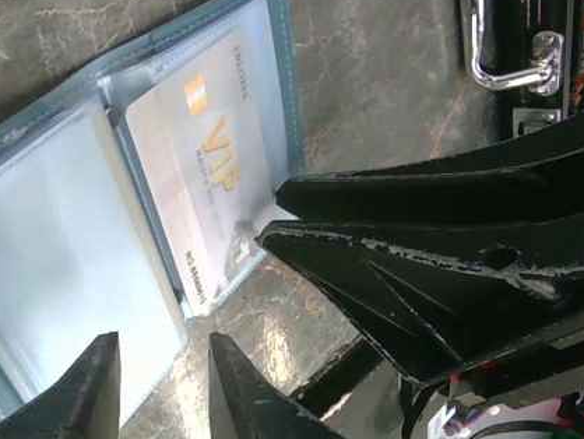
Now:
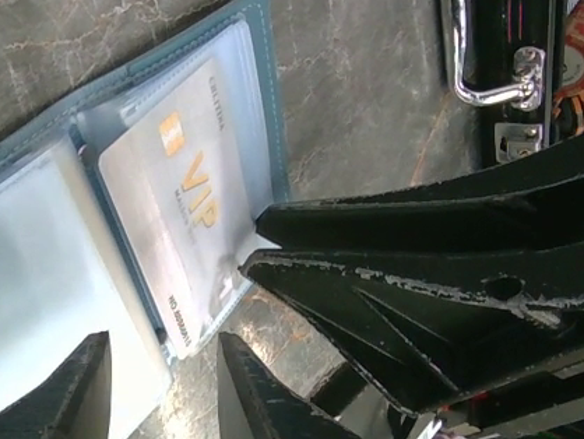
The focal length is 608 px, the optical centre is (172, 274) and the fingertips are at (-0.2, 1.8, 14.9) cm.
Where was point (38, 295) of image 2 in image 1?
[68, 245]
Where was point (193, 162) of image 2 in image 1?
[216, 126]
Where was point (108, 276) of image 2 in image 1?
[133, 231]
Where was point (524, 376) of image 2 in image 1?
[523, 346]
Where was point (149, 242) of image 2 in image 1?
[171, 199]
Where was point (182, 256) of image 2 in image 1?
[200, 216]
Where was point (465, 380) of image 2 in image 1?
[470, 351]
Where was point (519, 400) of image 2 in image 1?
[523, 371]
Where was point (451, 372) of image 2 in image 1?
[456, 342]
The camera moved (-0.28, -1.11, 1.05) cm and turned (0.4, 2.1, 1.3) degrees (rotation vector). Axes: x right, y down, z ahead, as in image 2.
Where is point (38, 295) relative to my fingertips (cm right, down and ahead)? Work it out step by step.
Same point in image 1: (68, 245)
Lens distortion: small
Without the rotation = (68, 245) rotated by (-0.4, -2.1, -1.3) degrees = (44, 252)
Shift in y = 252 - 295 = -43 px
Pixels from centre = 252 - 274 = -22 px
Depth = (focal length * move down - pixels from centre * move ahead) / shift = (608 * (-1.11) - (-22) * 1.05) / (-43) = (-674.88 - (-23.1)) / (-43) = -651.78 / (-43) = 15.2 cm
Right of the camera = (x - centre x) * depth / focal length = (38 - 172) * 15.2 / 608 = -3.4 cm
Down from the camera = (y - centre y) * depth / focal length = (295 - 274) * 15.2 / 608 = 0.5 cm
Offset = (right, down, depth) - fingertips = (-3.4, 0.5, 15.2) - (-0.2, 1.8, 14.9) = (-3.2, -1.3, 0.3) cm
Would closing now pinch that exact spot? maybe
